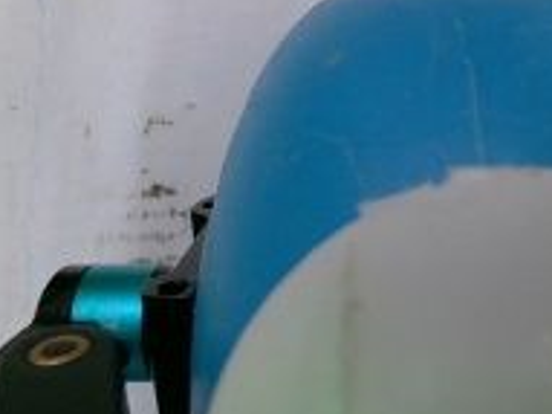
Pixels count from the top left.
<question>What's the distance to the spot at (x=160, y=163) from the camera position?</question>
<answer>About 31.3 centimeters</answer>
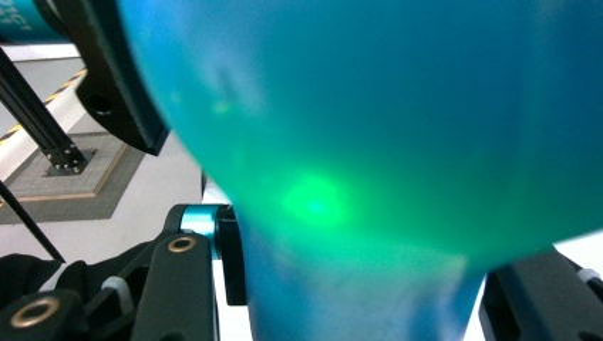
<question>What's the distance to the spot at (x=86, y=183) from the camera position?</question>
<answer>About 133.4 centimeters</answer>
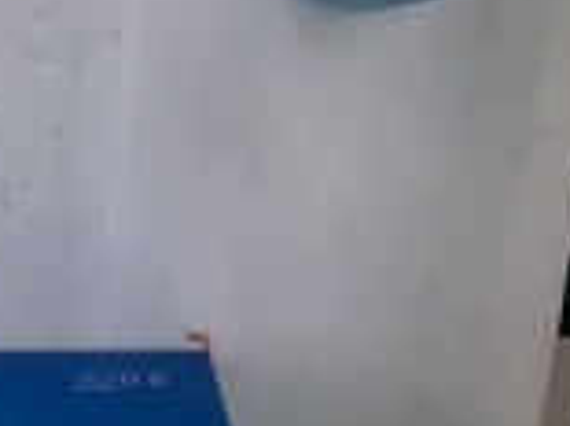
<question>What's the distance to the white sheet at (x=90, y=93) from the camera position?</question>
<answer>About 28.6 centimeters</answer>
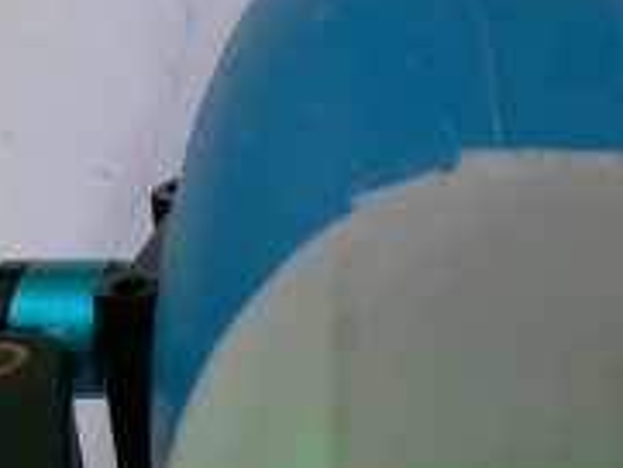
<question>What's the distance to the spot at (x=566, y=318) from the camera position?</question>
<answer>About 6.4 centimeters</answer>
